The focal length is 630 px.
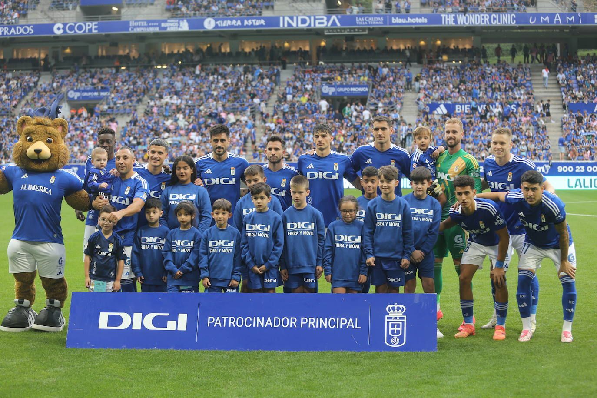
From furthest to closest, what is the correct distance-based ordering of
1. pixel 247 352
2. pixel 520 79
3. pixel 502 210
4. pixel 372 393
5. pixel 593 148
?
pixel 520 79
pixel 593 148
pixel 502 210
pixel 247 352
pixel 372 393

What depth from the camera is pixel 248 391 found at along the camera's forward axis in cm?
477

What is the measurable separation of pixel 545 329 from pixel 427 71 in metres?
33.9

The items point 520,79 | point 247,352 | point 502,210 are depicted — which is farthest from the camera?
point 520,79

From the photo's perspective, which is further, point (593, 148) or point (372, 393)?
point (593, 148)

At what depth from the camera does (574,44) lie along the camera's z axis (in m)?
40.6

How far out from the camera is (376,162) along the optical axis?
7504 millimetres

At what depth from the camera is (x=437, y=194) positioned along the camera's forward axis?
7.05 m

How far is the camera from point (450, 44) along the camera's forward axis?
134 ft

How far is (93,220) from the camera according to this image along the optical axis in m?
7.46

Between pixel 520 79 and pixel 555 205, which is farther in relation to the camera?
pixel 520 79

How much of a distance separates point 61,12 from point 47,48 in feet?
9.47

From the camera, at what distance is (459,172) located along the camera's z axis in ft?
23.4

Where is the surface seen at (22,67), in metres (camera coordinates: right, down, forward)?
(-19.00, -9.01, 43.44)

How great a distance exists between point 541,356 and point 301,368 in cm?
218

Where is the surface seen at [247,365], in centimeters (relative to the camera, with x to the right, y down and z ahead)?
(-43, 143, 541)

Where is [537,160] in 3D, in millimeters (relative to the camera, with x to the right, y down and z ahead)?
(10906, -1733, 28781)

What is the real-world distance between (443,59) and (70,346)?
122 feet

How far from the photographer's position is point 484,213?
642cm

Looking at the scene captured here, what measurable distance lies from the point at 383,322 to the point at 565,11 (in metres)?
38.3

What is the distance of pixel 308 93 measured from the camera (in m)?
37.7

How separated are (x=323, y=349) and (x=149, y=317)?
1.66 m

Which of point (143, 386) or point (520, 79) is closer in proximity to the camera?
point (143, 386)
